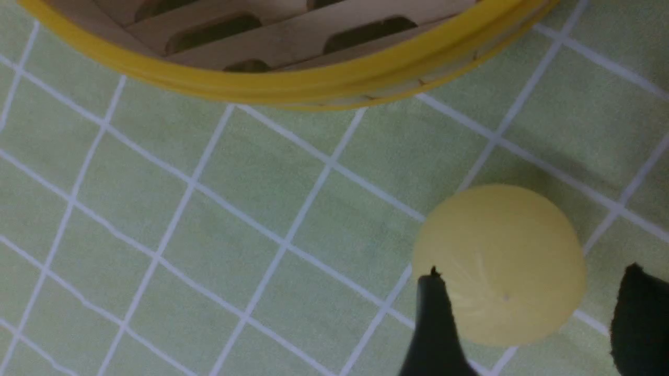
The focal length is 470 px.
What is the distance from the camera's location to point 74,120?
21.1 cm

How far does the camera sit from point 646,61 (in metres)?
0.16

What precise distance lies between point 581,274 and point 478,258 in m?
0.03

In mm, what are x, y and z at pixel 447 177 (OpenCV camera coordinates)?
(38, -7, 175)

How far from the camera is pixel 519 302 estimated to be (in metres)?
0.14

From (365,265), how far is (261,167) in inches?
2.27

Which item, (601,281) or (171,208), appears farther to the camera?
(171,208)

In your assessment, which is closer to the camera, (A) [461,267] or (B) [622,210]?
(A) [461,267]

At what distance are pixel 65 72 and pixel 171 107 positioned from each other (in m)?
0.05

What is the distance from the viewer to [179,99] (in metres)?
0.20

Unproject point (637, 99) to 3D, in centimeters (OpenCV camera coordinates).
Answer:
(9.8, -3.2, 15.9)

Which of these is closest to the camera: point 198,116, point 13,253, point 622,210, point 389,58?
point 389,58

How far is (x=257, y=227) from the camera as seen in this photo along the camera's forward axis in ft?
0.64

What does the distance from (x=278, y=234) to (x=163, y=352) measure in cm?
8.1

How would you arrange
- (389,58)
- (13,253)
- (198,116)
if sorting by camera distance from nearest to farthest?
(389,58), (198,116), (13,253)

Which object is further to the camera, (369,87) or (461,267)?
(461,267)

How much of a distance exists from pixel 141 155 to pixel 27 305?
10.2 cm

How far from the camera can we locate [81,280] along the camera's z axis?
22.2cm

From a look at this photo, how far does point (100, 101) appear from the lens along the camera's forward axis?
206 millimetres

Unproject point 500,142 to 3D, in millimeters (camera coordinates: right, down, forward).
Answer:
(56, -19, 170)

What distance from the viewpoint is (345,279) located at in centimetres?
19.0

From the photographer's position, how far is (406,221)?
181mm

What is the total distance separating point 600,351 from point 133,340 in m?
0.20
